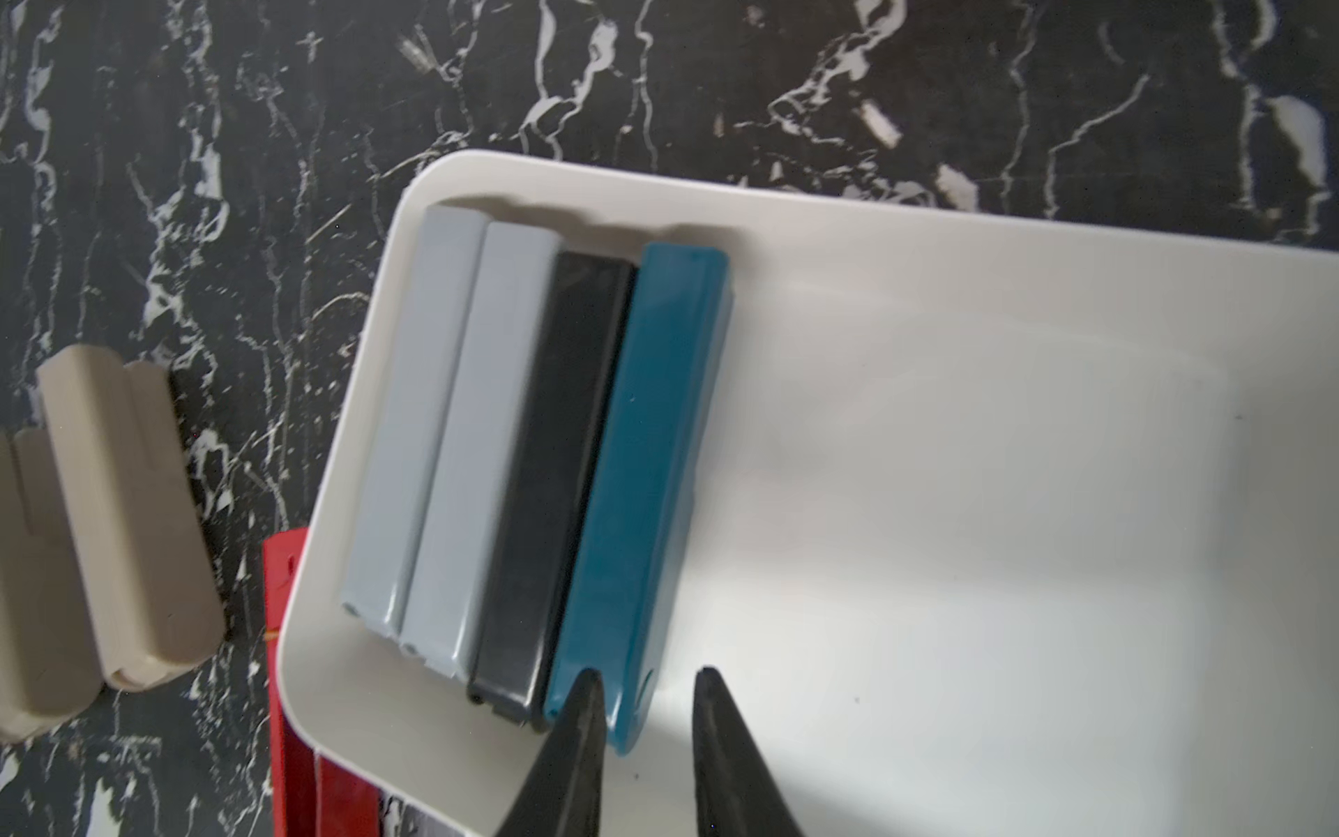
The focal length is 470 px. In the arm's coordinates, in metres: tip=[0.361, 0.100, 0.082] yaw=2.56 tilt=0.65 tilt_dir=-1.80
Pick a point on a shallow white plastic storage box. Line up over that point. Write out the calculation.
Shallow white plastic storage box: at (1011, 585)
Spot straight below the gripper: (705, 611)
Offset right in the image ≈ 0.091 m
Offset up in the image ≈ 0.012 m
Image right, in the arm's axes = (cos(yaw), sin(yaw)) = (cos(2.56), sin(2.56)) = (-0.836, 0.549)
Image up, in the arm's axes = (-sin(yaw), cos(yaw)) = (-0.549, -0.836)
Move = offset right · image right + offset up · image up = 0.091 · (-0.836, 0.549) + 0.012 · (-0.549, -0.836) = (-0.083, 0.040) m
Target = tip + move = (0.361, 0.100) + (-0.083, 0.040) = (0.278, 0.140) m
Distance to move = √((-0.083)² + 0.040²) = 0.092 m
Lined up already (within 0.02 m)? 0.092 ≥ 0.02, so no
